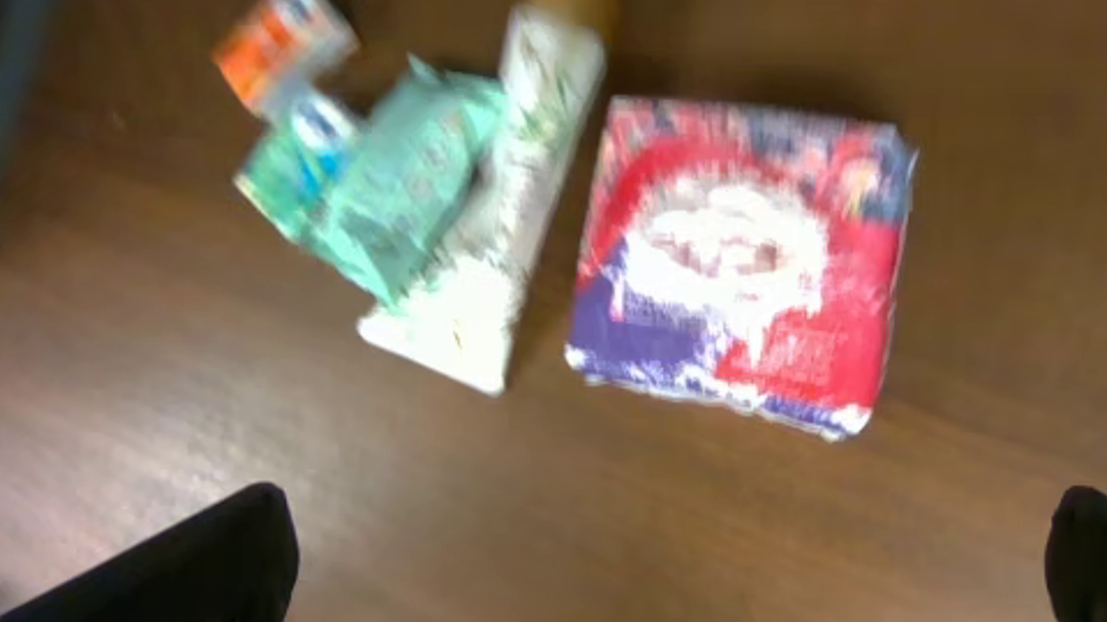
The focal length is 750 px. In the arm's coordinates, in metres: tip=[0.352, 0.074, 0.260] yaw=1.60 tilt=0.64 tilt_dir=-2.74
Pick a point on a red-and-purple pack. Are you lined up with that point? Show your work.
Red-and-purple pack: pixel (743, 246)
Spot straight below the gripper: (805, 426)
Offset right in the image ~ -0.023 m
Offset up in the image ~ 0.072 m
Image right, in the arm's axes = (cos(yaw), sin(yaw)) = (cos(1.60), sin(1.60)) = (-0.029, 1.000)
Image up, in the arm's axes = (-sin(yaw), cos(yaw)) = (-1.000, -0.029)
Move = offset right * image right + offset up * image up = -0.023 * (-0.029, 1.000) + 0.072 * (-1.000, -0.029) = (-0.071, -0.025) m
New position = tip + move = (0.352, 0.074) + (-0.071, -0.025) = (0.281, 0.049) m
Length of the move = sqrt((-0.071)**2 + (-0.025)**2) = 0.075 m
Lined up (within 0.02 m)? 0.075 >= 0.02, so no
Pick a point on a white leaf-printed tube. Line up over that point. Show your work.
White leaf-printed tube: pixel (449, 327)
Spot straight below the gripper: (805, 426)
Offset right in the image ~ -0.174 m
Offset up in the image ~ 0.042 m
Image right, in the arm's axes = (cos(yaw), sin(yaw)) = (cos(1.60), sin(1.60)) = (-0.029, 1.000)
Image up, in the arm's axes = (-sin(yaw), cos(yaw)) = (-1.000, -0.029)
Move = offset right * image right + offset up * image up = -0.174 * (-0.029, 1.000) + 0.042 * (-1.000, -0.029) = (-0.037, -0.175) m
New position = tip + move = (0.352, 0.074) + (-0.037, -0.175) = (0.315, -0.101) m
Length of the move = sqrt((-0.037)**2 + (-0.175)**2) = 0.179 m
Lined up to begin with (within 0.02 m)? 0.179 >= 0.02, so no
